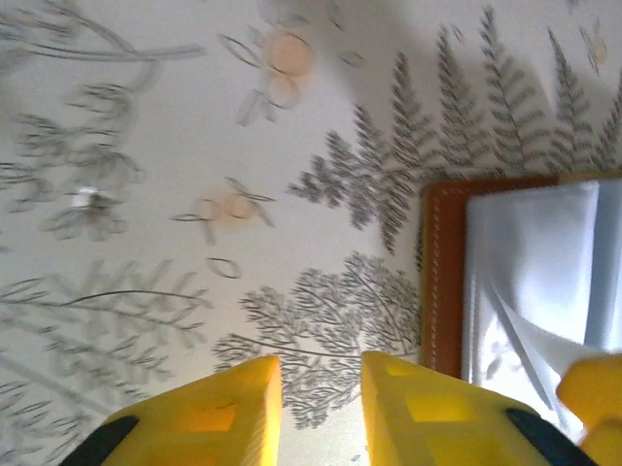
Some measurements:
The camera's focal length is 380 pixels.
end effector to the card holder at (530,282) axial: 4.3 centimeters
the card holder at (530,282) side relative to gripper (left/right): right
